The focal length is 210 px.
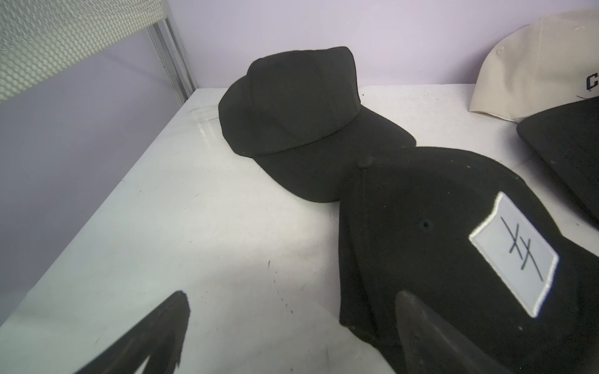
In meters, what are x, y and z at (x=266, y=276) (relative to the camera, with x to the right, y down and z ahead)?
(-0.024, 0.072, 0.175)

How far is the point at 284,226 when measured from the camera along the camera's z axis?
0.205 metres

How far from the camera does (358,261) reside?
15.0 centimetres

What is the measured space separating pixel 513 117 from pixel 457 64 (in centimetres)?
13.7

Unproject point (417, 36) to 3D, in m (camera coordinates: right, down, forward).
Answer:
(0.197, -0.223, 0.337)

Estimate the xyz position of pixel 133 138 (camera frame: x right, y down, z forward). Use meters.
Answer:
(-0.252, -0.066, 0.327)

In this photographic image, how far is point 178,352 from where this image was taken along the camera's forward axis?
0.084 metres

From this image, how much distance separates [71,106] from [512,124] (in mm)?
552

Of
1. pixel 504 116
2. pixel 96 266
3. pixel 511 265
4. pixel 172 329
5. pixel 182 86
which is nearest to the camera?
pixel 172 329

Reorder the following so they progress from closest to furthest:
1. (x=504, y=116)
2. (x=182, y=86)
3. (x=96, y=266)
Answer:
1. (x=96, y=266)
2. (x=504, y=116)
3. (x=182, y=86)

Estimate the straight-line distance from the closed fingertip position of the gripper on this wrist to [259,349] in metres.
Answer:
0.078

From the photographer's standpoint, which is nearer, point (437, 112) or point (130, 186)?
point (130, 186)

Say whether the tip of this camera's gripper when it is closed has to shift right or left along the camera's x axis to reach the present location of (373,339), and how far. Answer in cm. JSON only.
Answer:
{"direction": "right", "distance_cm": 5.1}

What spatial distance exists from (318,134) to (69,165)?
0.973 feet

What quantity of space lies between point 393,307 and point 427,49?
39.0cm

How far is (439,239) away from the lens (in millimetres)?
130

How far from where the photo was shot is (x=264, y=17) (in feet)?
1.127

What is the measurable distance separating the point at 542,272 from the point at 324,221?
0.142 m

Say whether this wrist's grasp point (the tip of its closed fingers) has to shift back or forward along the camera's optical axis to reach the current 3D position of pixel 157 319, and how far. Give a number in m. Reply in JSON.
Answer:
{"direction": "back", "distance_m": 0.023}

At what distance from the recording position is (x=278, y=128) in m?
0.237

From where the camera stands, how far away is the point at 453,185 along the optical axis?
0.143 meters

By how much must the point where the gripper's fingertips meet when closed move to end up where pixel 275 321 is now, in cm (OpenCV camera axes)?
(-1.5, 4.4, 5.9)

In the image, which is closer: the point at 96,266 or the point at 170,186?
the point at 96,266

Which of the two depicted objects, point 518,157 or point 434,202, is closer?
point 434,202

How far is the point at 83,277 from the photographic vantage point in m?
0.188

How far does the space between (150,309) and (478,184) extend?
0.256 metres

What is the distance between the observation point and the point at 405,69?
0.370 m
